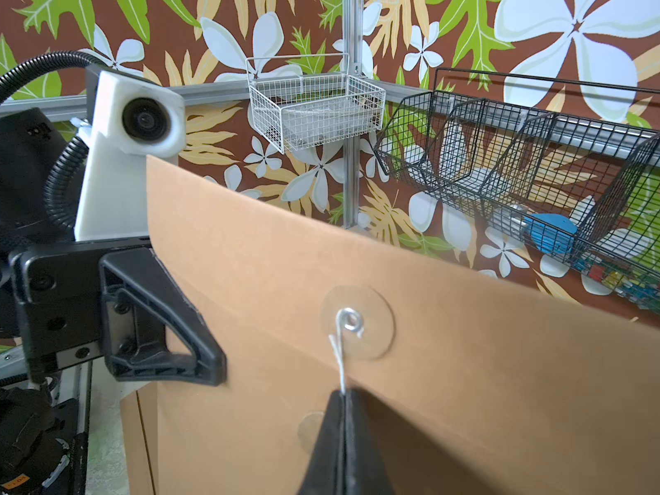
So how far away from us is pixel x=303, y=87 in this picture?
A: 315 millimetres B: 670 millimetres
B: 670 millimetres
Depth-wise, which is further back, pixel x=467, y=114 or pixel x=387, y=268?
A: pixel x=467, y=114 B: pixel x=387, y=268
A: pixel x=467, y=114
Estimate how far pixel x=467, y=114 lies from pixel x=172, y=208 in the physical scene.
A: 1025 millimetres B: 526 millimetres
B: 526 millimetres
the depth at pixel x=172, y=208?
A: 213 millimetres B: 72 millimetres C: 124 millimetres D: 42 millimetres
C: 124 millimetres
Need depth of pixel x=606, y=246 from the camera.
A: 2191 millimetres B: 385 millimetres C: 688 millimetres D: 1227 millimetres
B: 385 millimetres
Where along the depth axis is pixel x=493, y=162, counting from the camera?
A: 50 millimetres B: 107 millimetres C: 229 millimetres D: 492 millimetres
D: 492 millimetres
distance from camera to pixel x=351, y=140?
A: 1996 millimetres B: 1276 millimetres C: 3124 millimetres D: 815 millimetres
D: 815 millimetres
